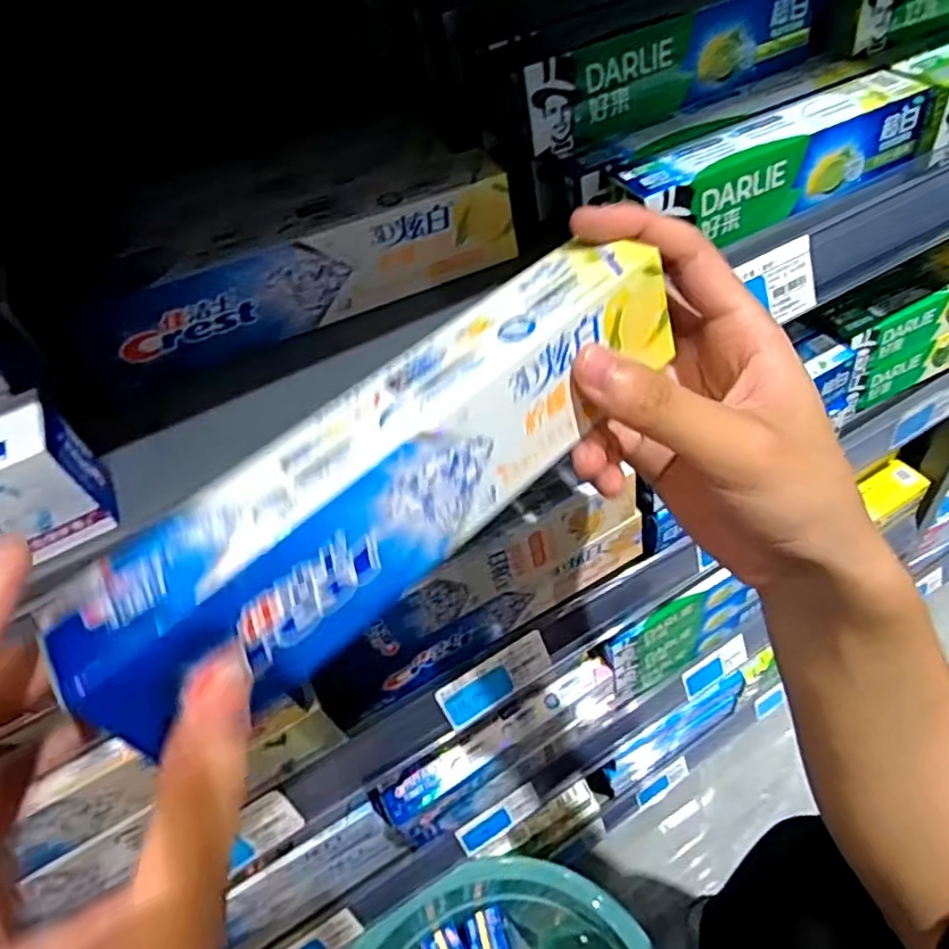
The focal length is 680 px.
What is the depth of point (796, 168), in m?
0.344
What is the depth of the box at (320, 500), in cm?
22.1
